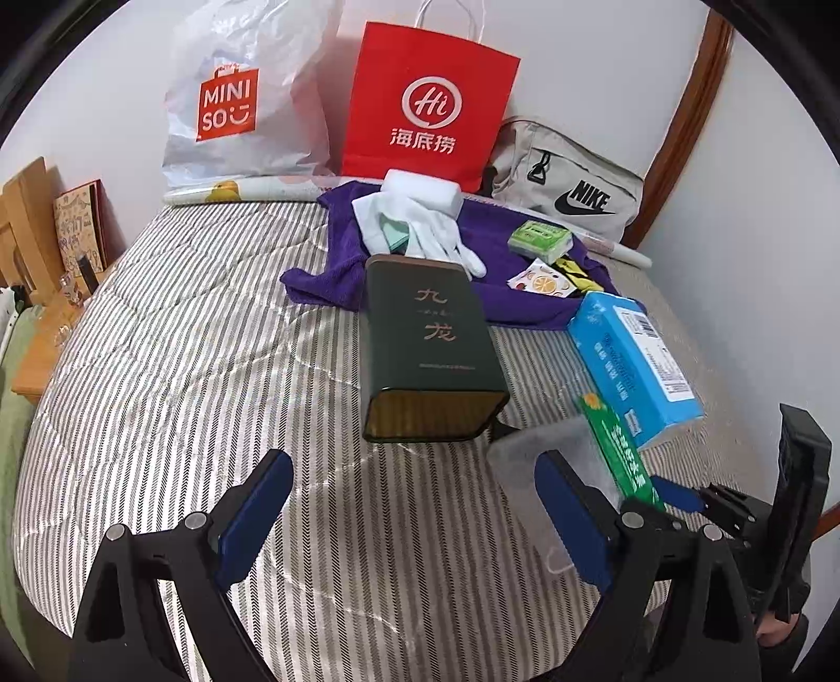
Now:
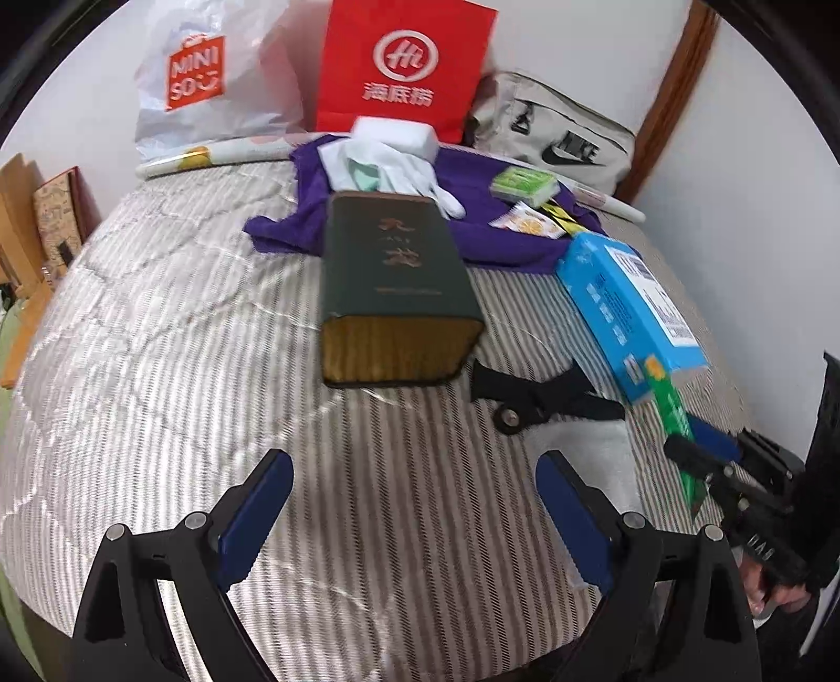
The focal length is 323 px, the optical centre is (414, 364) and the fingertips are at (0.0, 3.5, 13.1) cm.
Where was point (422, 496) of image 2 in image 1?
[448, 536]
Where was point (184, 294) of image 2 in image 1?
[221, 338]
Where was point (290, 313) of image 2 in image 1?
[328, 368]
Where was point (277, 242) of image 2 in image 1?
[313, 296]
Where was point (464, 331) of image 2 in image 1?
[491, 400]
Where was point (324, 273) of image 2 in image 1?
[365, 338]
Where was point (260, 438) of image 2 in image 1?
[305, 484]
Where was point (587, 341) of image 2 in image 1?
[592, 396]
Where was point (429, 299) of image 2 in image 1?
[464, 375]
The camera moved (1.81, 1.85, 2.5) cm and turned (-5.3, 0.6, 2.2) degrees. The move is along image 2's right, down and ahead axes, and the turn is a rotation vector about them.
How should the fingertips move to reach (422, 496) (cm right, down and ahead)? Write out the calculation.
In image 1: (448, 536)
Lens distortion: too large to triangulate
Depth ≈ 15.9 cm
Right of the camera ≈ 0.4 cm
Down from the camera ≈ 6.9 cm
From the fingertips = (right, down, depth) − fingertips = (0.4, 6.9, 15.9) − (0.0, 3.5, 13.1) = (0.4, 3.4, 2.8) cm
Would the fingertips close on that exact spot? no
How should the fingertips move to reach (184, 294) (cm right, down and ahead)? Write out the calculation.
In image 1: (221, 338)
Lens distortion: too large to triangulate
Depth ≈ 19.5 cm
Right of the camera ≈ -17.6 cm
Down from the camera ≈ -5.4 cm
From the fingertips = (right, down, depth) − fingertips = (-17.6, -5.4, 19.5) − (0.0, 3.5, 13.1) = (-17.6, -8.9, 6.4) cm
Would the fingertips close on that exact spot? no
